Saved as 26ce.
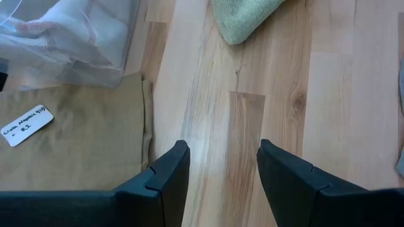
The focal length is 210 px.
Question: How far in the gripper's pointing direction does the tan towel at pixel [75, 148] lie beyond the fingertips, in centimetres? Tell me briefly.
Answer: Still 9.7 cm.

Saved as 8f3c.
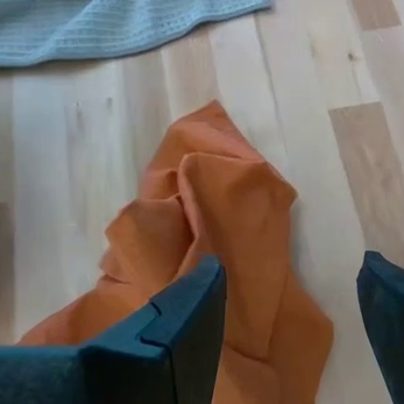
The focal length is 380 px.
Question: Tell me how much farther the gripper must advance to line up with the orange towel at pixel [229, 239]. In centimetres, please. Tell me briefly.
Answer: Roughly 10.2 cm ahead of the tips.

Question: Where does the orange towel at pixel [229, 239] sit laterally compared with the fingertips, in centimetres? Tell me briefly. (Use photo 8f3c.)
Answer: 2.6 cm to the left.

